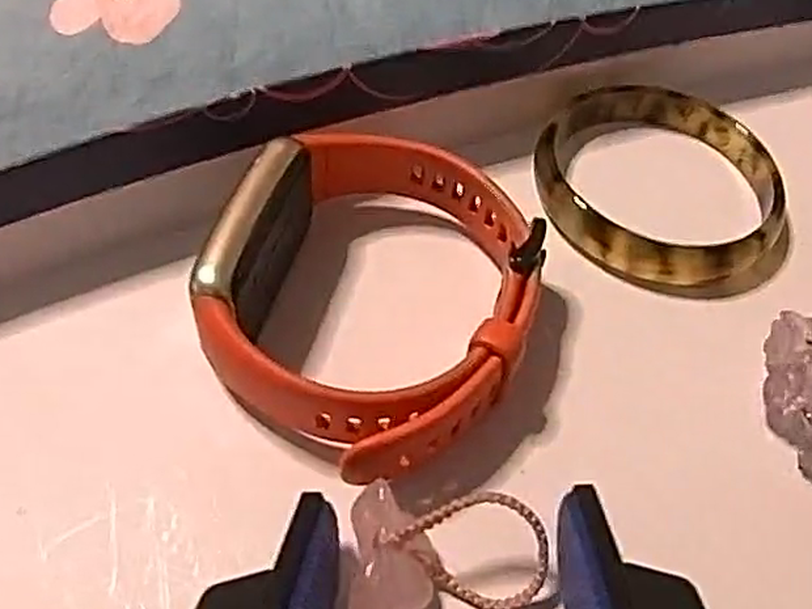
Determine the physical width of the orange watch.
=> 6.1cm.
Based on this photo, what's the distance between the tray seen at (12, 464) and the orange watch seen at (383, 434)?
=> 7.3cm.
